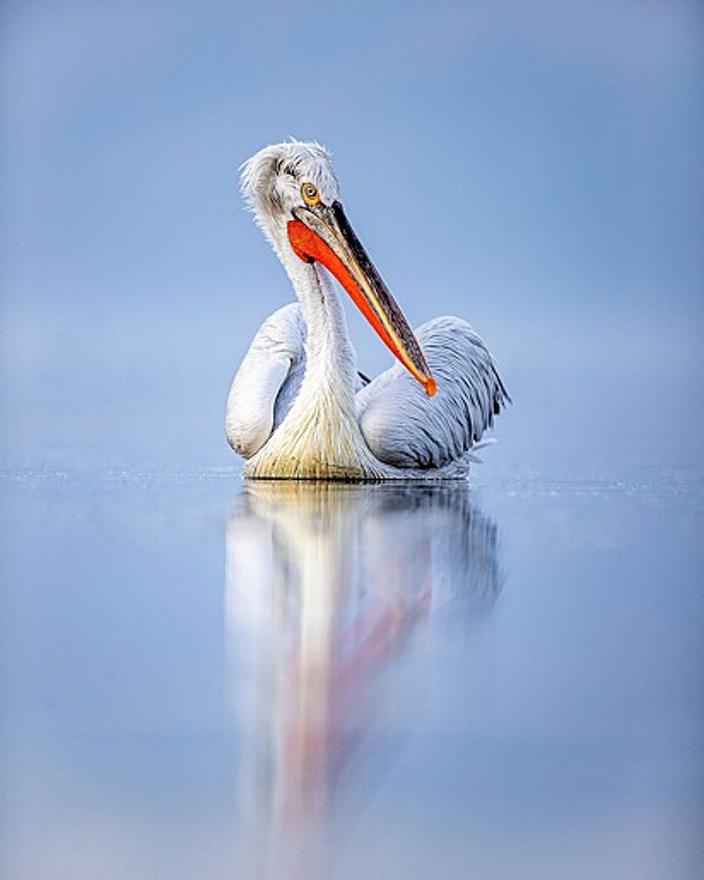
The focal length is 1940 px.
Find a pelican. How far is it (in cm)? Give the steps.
Pixel: (318, 352)
Edges: (257, 154), (407, 479)
Apparent span = sqrt((407 - 257)^2 + (479 - 154)^2) = 358 px
Physical span: about 58.0 cm
Distance from the camera = focal length * physical span / apparent span = 1940 * 58.0 / 358 = 314.3 cm
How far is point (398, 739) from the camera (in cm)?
150.6
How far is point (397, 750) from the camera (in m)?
1.494
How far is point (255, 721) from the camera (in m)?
1.522
